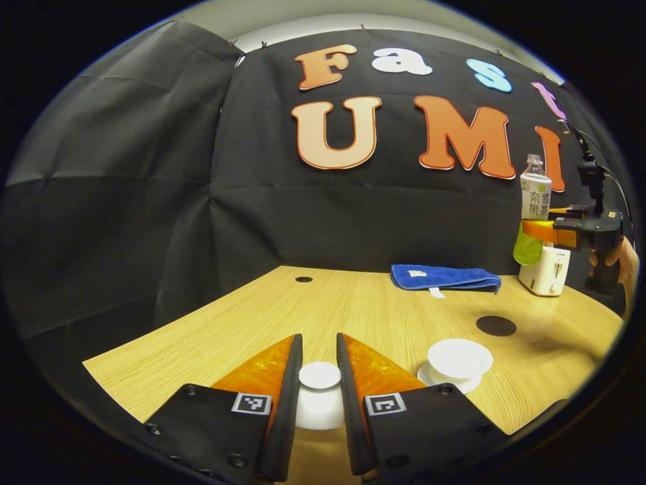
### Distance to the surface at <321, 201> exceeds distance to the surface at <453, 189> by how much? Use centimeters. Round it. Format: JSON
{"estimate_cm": 15}

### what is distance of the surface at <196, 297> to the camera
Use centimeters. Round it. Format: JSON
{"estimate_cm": 65}

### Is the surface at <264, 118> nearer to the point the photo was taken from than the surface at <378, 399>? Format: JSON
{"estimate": false}

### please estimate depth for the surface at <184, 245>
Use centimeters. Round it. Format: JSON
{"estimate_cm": 60}

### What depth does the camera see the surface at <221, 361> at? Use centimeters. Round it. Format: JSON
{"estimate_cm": 24}

